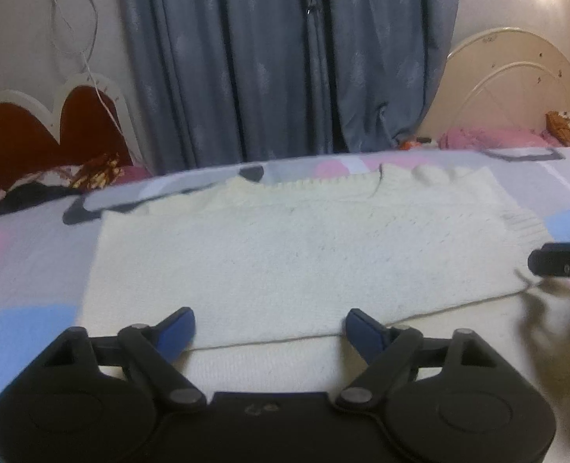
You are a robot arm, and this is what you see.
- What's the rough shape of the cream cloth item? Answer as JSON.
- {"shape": "rectangular"}
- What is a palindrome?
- A palindrome is a word or phrase that reads the same forwards and backwards.
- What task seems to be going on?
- Folding a cream garment
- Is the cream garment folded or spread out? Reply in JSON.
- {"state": "folded"}
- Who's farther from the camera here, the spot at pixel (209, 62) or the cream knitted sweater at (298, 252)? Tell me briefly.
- Farther: the spot at pixel (209, 62)
